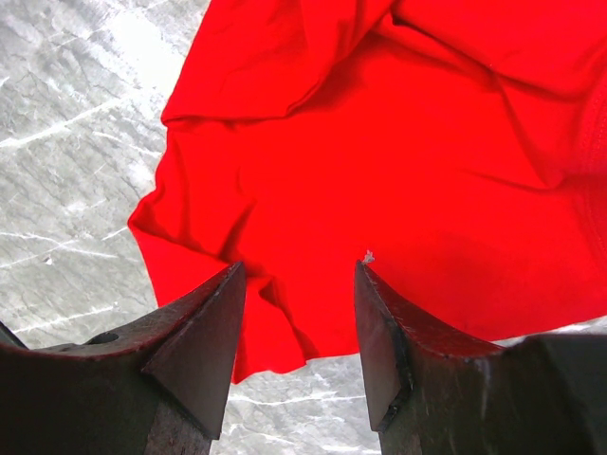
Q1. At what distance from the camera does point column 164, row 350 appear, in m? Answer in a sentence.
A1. The z-distance from the camera to point column 164, row 350 is 0.071 m.

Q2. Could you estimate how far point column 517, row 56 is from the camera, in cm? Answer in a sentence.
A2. In this image, the depth of point column 517, row 56 is roughly 17.0 cm.

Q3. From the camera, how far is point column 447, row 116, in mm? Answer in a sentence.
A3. The estimated depth of point column 447, row 116 from the camera is 199 mm.

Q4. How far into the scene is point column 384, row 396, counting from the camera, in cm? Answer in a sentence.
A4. In camera coordinates, point column 384, row 396 has a depth of 8.6 cm.

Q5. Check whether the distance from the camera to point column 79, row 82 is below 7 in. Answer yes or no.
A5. No

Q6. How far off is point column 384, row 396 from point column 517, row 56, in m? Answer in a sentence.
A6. Measured in 3D, the distance from point column 517, row 56 to point column 384, row 396 is 0.165 m.

